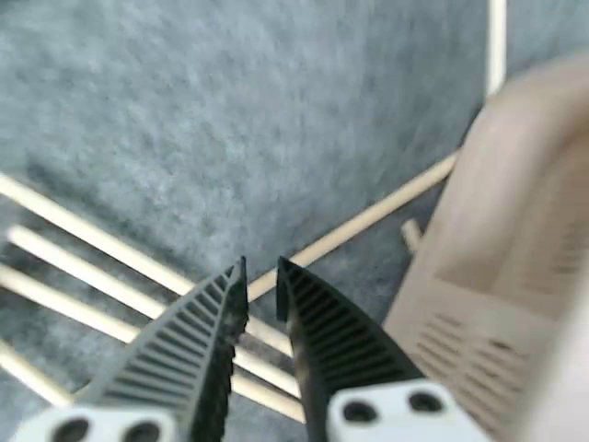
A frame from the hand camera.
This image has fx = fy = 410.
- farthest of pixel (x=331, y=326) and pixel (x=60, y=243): pixel (x=60, y=243)
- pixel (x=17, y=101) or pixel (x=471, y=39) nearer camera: pixel (x=17, y=101)
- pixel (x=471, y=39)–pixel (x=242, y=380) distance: 15cm
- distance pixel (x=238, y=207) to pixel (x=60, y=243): 6cm
